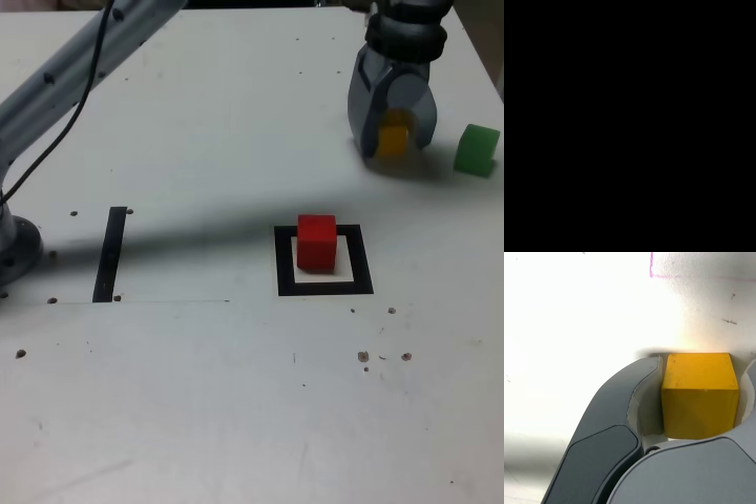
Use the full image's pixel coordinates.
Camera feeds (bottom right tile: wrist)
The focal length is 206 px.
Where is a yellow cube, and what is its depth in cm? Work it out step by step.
Location: (699, 395)
Endpoints: (661, 395), (739, 395)
Size in pixels = 739 - 661 = 78 px
True size: about 4.0 cm
Distance = focal length * true size / size in pixels = 206 * 4.0 / 78 = 10.6 cm
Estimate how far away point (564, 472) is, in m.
0.063
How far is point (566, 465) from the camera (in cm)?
6.4
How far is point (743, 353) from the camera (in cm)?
13.3
